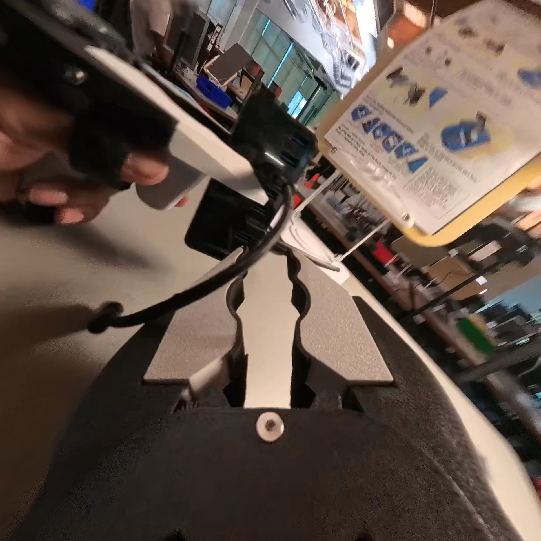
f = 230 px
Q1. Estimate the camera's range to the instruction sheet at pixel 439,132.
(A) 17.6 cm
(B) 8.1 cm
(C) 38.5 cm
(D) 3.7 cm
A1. (C) 38.5 cm

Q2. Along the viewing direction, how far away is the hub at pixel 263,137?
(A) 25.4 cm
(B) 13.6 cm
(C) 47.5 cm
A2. (B) 13.6 cm

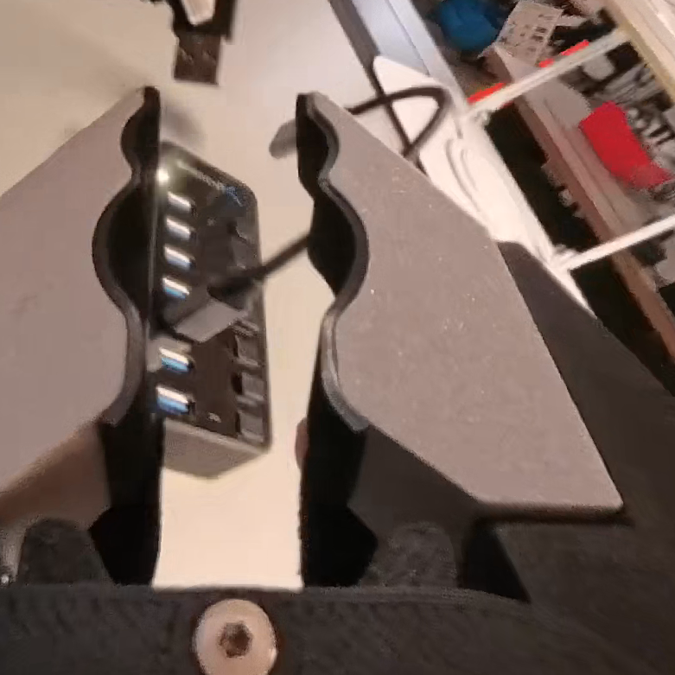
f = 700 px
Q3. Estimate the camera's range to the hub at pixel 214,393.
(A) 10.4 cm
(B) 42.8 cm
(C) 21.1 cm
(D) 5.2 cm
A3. (C) 21.1 cm

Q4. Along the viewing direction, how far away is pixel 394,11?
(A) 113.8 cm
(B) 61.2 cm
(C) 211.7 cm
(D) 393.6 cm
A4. (B) 61.2 cm

